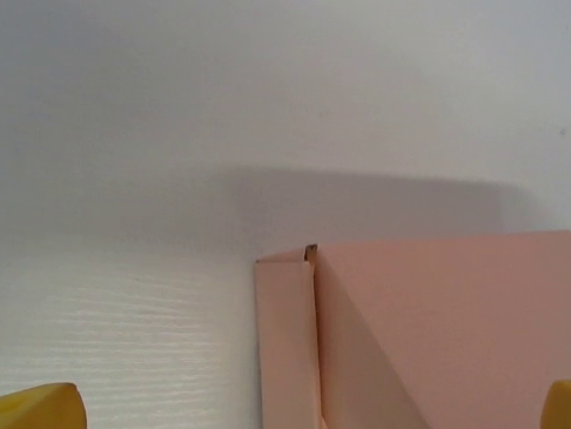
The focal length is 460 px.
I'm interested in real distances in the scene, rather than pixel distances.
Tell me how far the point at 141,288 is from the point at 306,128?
0.089 metres

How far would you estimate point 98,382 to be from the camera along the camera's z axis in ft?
0.491

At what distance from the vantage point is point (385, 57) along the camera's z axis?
8.31 inches

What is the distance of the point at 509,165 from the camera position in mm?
248

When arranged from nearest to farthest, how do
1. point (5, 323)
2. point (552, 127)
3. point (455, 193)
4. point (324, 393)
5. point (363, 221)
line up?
1. point (5, 323)
2. point (324, 393)
3. point (363, 221)
4. point (455, 193)
5. point (552, 127)

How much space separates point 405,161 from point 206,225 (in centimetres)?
10.0

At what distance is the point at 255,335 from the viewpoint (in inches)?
6.92

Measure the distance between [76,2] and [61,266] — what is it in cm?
8.5

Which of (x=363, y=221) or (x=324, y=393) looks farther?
(x=363, y=221)

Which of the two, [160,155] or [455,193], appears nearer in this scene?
[160,155]

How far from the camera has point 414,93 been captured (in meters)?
0.218

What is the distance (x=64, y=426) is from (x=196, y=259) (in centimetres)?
8.2

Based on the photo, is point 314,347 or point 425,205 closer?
point 314,347

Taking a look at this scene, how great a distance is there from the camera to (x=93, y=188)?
153mm

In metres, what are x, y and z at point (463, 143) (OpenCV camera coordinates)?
(0.090, -0.036, 0.232)

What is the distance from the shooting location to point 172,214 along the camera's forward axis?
16.4cm

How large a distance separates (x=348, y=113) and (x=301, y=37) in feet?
0.120

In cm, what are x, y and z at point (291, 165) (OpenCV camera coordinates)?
(0.3, -2.0, 18.6)

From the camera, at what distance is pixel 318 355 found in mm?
160

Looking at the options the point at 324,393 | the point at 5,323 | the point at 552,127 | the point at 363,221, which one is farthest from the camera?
the point at 552,127

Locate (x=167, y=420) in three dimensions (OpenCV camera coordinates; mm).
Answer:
(-41, 72, 159)

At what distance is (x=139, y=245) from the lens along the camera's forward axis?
0.519 feet
